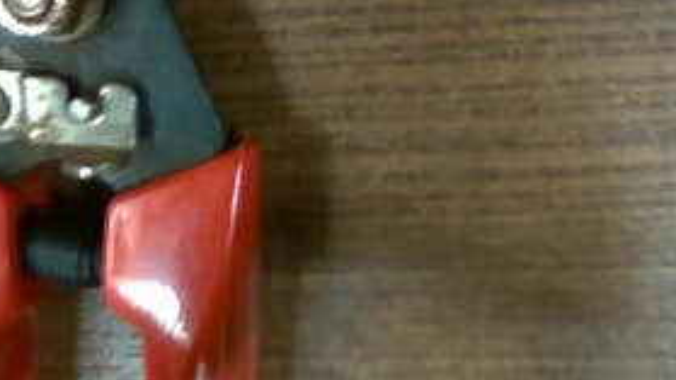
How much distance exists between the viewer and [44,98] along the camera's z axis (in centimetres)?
9.9

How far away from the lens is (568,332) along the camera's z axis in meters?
0.113

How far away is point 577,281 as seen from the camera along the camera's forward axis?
0.110 meters

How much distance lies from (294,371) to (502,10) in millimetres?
62

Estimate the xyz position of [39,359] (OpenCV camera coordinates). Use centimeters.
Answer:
(-4.5, 2.6, 12.6)

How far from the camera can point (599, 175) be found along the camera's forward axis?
0.342ft

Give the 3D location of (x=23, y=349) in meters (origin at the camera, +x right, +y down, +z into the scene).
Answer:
(-0.044, 0.023, 0.117)

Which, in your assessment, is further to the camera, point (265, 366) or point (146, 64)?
point (265, 366)

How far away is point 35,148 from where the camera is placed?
0.103 meters

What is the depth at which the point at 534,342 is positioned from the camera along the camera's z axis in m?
0.115

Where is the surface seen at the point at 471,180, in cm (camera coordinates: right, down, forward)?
(1.9, -0.1, 10.7)

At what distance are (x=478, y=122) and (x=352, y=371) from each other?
43mm

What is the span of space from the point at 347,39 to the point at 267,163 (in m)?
0.021

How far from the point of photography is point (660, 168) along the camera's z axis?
4.04 inches

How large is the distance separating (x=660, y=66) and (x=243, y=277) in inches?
2.40

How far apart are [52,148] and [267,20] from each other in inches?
1.24

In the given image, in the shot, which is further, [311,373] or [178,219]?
[311,373]

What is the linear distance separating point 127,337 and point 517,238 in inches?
2.37

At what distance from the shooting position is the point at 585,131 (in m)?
0.102

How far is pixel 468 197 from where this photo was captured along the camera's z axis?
10.8 centimetres
